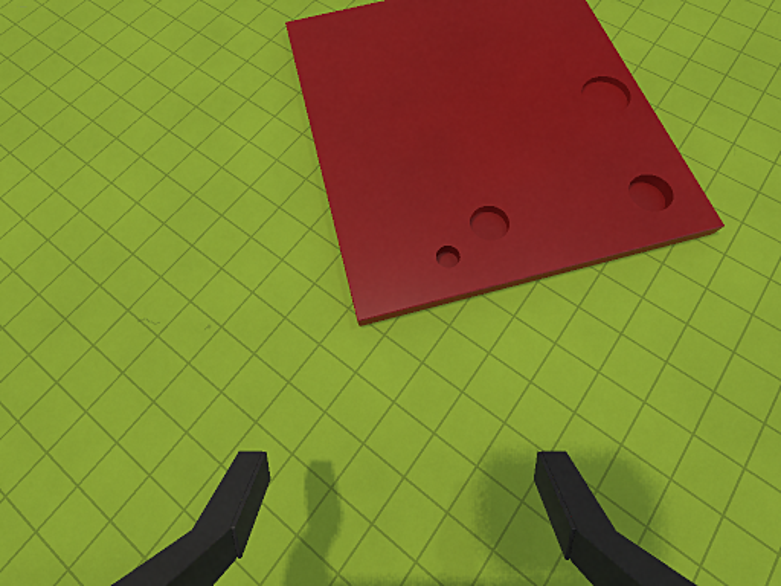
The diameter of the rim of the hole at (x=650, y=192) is 21 mm.
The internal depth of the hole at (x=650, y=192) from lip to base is 7 mm.
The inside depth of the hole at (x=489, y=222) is 6 mm.
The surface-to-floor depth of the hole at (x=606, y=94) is 4 mm.
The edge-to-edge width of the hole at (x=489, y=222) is 19 mm.
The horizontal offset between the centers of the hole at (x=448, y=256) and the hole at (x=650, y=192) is 105 mm.
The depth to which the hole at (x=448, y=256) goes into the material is 7 mm.
